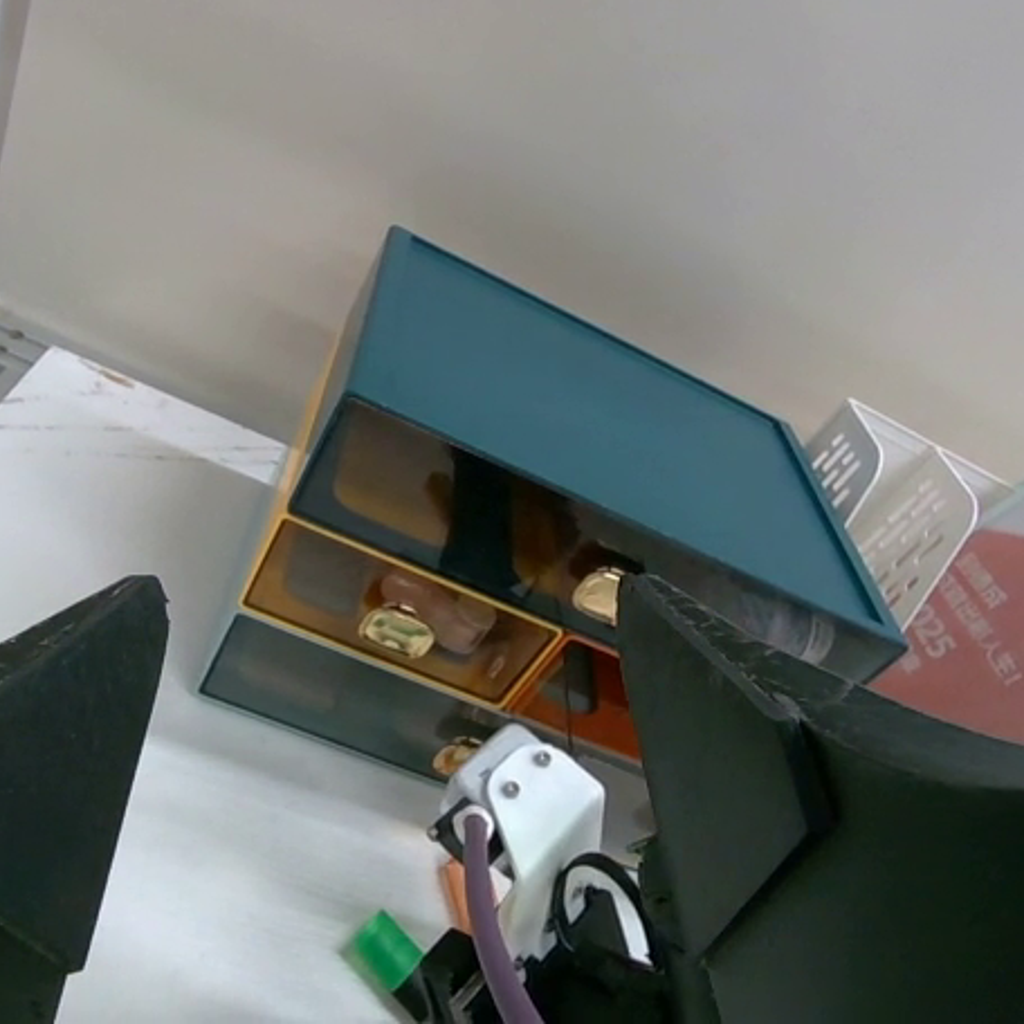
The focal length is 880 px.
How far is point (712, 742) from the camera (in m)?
0.10
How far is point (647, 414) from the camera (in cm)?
53.8
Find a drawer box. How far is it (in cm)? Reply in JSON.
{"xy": [315, 584], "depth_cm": 46.4}
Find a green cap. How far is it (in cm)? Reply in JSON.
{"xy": [391, 955], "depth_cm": 44.0}
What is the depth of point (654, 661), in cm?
12.4
